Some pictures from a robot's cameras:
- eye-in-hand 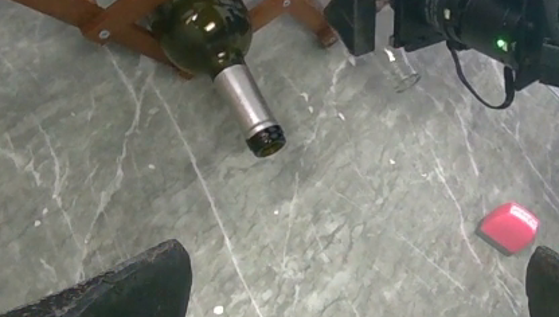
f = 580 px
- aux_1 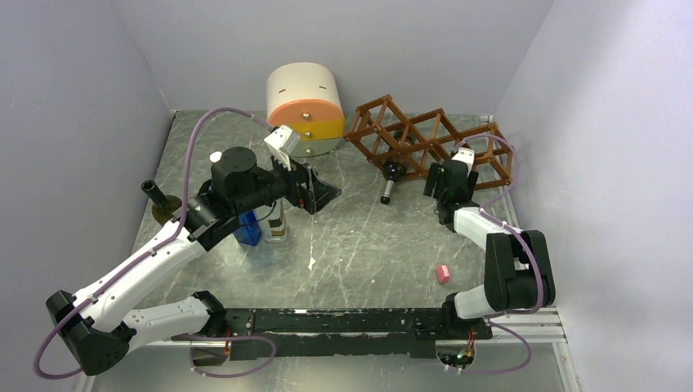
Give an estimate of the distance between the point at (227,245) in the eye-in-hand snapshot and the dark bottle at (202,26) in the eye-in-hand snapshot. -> 6.8 inches
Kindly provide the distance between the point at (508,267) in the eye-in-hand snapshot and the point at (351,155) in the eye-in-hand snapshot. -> 7.5 inches
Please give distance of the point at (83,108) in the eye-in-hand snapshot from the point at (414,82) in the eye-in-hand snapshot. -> 12.9 inches
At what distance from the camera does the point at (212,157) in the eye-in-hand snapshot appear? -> 20.4 inches
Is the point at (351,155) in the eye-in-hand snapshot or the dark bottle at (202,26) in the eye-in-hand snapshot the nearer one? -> the dark bottle at (202,26) in the eye-in-hand snapshot
